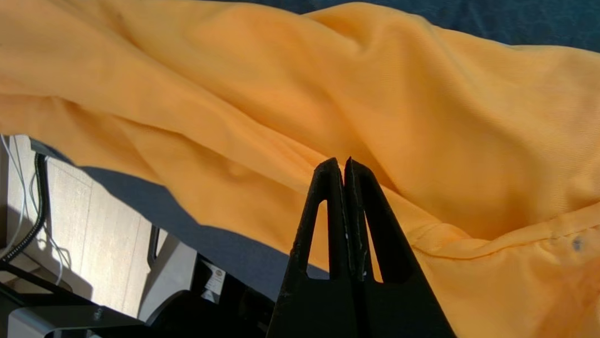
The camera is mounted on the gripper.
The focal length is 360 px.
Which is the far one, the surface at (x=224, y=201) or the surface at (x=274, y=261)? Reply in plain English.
The surface at (x=274, y=261) sits farther back.

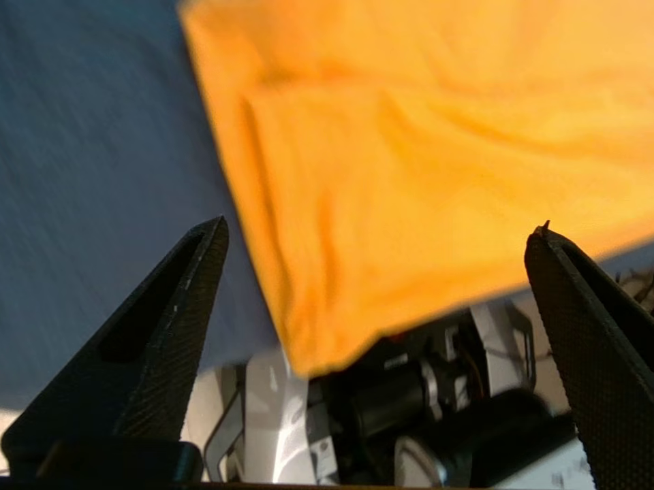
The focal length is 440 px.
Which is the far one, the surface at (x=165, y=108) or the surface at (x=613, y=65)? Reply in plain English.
The surface at (x=613, y=65) sits farther back.

